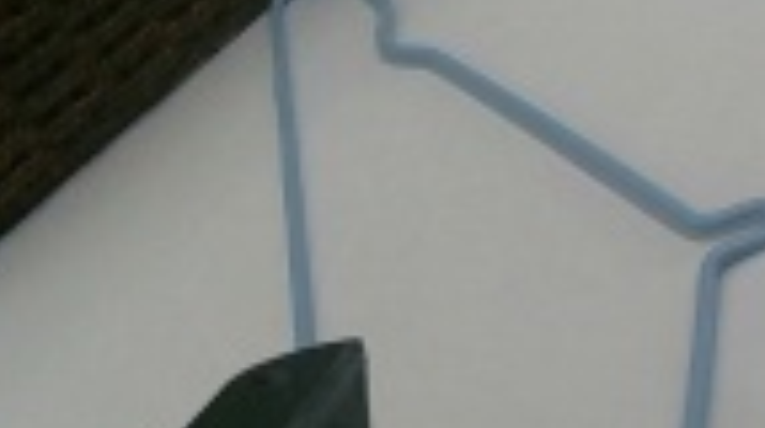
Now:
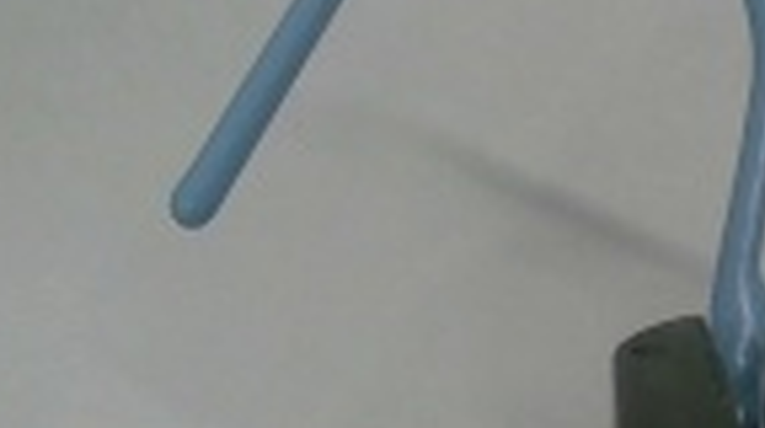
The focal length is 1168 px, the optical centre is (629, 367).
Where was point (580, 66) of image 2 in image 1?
[622, 156]
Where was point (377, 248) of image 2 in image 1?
[497, 255]
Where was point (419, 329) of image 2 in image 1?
[514, 291]
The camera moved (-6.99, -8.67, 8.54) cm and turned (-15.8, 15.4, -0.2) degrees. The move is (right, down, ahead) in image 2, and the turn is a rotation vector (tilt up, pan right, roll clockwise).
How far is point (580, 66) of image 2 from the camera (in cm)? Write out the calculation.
In image 1: (622, 156)
Lens distortion: small
With the camera's turn undone = (622, 156) rotated by (15.8, -15.4, 0.2) degrees = (282, -223)
Parallax in x = 282 - 580 = -298 px
Pixels from centre = 282 - 629 = -347 px
Depth = (focal length × move right - pixels from centre × move ahead) / parallax = (1168 × (-6.99) - (-347) × 8.54) / (-298) = (-8164.32 - (-2963.38)) / (-298) = -5200.94 / (-298) = 17.5 cm
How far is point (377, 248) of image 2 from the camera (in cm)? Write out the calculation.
In image 1: (497, 255)
Lens distortion: small
With the camera's turn undone = (497, 255) rotated by (15.8, -15.4, 0.2) degrees = (137, -113)
Parallax in y = -113 - 248 = -361 px
Pixels from centre = -113 - 367 = -480 px
Depth = (focal length × move down - pixels from centre × move ahead) / parallax = (1168 × (-8.67) - (-480) × 8.54) / (-361) = (-10126.56 - (-4099.2)) / (-361) = -6027.36 / (-361) = 16.7 cm
